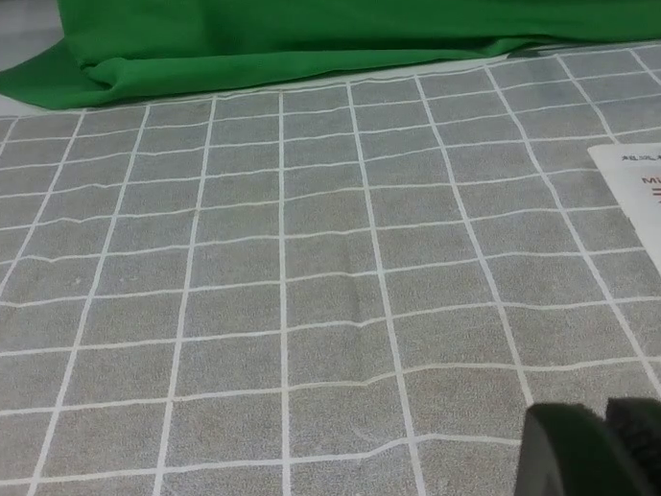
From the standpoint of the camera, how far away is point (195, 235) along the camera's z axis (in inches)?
17.85

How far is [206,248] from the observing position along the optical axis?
1.450 ft

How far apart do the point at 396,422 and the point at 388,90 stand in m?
0.296

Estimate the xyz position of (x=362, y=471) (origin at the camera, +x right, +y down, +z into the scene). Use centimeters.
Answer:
(1.1, 8.1, 31.4)

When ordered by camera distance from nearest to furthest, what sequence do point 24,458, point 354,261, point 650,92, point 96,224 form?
point 24,458 → point 354,261 → point 96,224 → point 650,92

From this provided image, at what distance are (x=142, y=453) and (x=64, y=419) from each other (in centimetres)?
4.2

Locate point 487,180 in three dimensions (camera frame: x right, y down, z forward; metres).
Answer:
(0.083, -0.036, 0.469)

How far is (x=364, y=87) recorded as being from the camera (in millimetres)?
580

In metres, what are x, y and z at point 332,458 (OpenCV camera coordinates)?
(0.001, 0.077, 0.320)

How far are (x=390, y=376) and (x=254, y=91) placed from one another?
0.301m

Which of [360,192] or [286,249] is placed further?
[360,192]

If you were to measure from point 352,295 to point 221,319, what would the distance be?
0.061 meters

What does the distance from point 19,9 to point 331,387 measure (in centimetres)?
60.8

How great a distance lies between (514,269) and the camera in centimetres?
40.3

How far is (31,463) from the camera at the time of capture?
0.330 m

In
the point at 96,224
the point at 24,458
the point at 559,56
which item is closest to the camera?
the point at 24,458

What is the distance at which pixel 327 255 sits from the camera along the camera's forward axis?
0.427 m

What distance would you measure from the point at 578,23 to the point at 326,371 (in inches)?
14.49

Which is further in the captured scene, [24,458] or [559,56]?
[559,56]

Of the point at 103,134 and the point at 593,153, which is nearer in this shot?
the point at 593,153

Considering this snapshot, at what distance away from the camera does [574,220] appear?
43.1 centimetres

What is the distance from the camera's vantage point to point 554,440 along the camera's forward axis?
0.107m

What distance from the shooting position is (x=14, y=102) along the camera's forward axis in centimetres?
62.3
